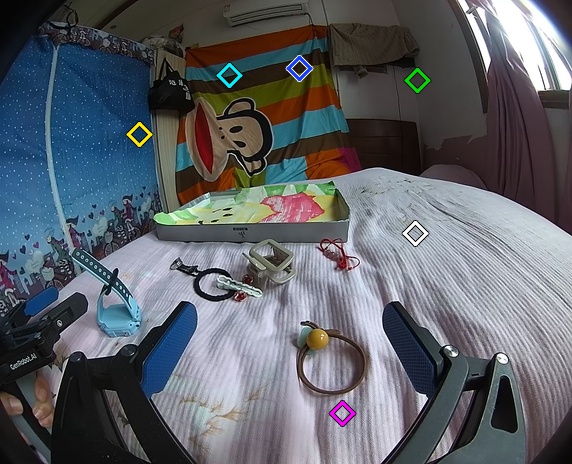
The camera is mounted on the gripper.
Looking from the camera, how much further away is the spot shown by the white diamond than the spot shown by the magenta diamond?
171 millimeters more distance.
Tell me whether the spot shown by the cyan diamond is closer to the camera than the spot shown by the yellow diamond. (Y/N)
N
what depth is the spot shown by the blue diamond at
It's roughly 1392 millimeters from the lens.
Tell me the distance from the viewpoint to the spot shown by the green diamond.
1260 millimeters, roughly.
